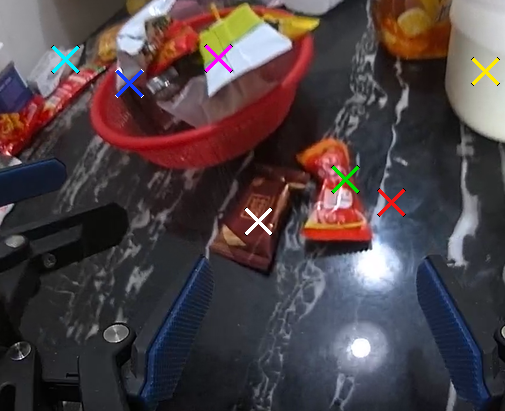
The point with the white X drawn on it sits two hundred fourteen millimetres from the camera.
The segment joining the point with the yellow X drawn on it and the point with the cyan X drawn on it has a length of four hundred eighty millimetres.
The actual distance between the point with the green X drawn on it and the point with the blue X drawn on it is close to one hundred eighty millimetres.
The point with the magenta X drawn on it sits two hundred eight millimetres from the camera.
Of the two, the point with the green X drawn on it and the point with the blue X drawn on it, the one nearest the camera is the point with the green X drawn on it.
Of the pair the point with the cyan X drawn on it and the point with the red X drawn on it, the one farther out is the point with the cyan X drawn on it.
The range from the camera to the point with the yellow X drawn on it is one hundred seventy-one millimetres.
